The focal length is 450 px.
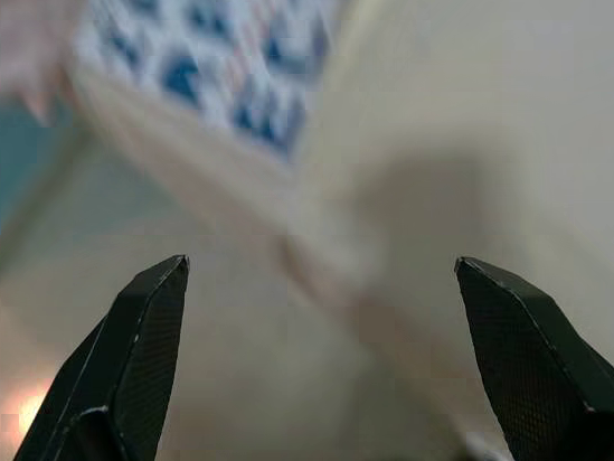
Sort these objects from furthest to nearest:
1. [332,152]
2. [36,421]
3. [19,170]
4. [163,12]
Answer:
[19,170] → [163,12] → [332,152] → [36,421]

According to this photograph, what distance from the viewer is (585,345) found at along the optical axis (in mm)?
77

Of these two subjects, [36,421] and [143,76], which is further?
[143,76]

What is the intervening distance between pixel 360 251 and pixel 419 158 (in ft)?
0.15

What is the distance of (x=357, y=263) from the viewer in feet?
0.66

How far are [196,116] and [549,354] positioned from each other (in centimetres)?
22.9

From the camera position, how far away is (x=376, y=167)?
19.2 centimetres

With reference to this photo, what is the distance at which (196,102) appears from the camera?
261 mm

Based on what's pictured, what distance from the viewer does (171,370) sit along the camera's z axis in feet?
0.31

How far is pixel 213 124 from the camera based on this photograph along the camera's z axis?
25.0cm

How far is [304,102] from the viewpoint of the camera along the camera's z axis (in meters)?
0.22

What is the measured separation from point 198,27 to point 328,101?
114 millimetres

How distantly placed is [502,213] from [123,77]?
0.865 ft

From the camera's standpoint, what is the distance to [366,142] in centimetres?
19.7

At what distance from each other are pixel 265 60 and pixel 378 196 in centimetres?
10.2

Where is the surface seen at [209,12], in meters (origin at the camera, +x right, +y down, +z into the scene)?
(-0.059, -0.131, 0.264)

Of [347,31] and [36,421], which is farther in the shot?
[347,31]

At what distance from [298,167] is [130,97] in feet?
0.53

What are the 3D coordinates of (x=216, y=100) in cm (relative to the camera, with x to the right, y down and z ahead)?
(-5.1, -7.4, 25.0)

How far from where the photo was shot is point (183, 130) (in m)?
0.27

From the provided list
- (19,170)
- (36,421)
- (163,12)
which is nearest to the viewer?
(36,421)

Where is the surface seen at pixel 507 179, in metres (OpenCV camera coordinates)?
(0.072, -0.018, 0.165)
